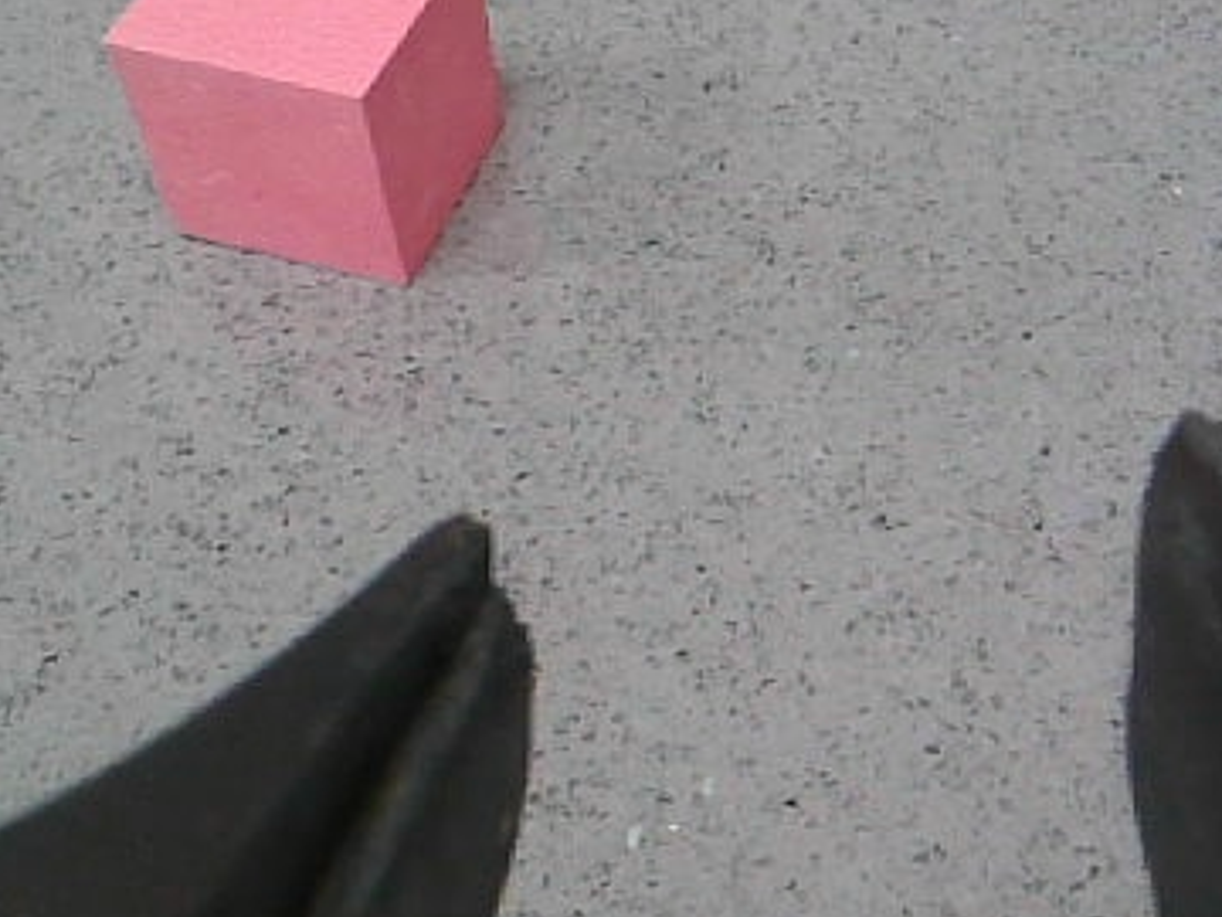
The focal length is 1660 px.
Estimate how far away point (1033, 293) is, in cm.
39.8
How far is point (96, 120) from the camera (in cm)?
43.0
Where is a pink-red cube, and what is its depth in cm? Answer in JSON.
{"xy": [303, 62], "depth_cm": 35.6}
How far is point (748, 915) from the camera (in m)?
0.297
